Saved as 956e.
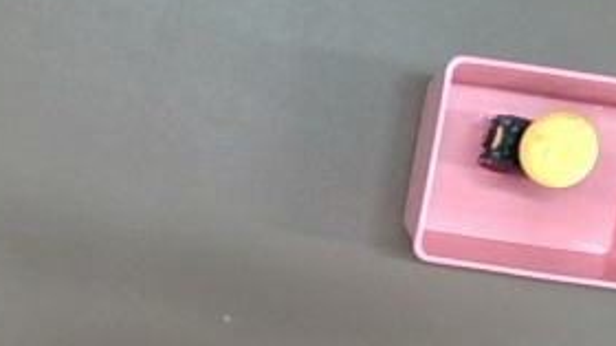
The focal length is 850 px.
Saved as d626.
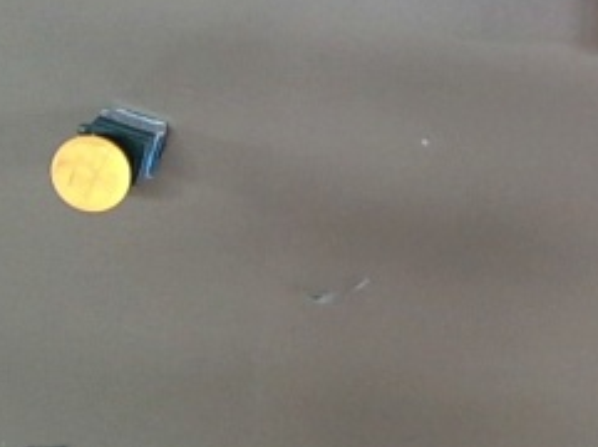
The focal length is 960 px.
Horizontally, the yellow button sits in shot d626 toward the left.
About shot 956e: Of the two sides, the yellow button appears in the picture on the right.
